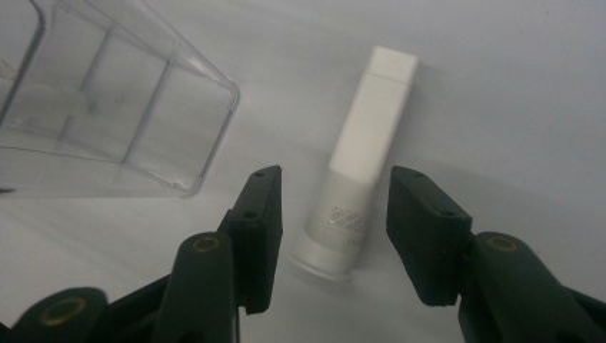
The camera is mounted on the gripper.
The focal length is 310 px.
Let's figure out how wide the white tube at (329, 240) is. Report lengths in centimeters.

1.8 centimeters

Let me know the length of the white tube at (329, 240). Report lengths in centimeters.

8.6 centimeters

How far does the white tube at (329, 240) lie from the point of view of this shot, in centimeters?

11.2 centimeters

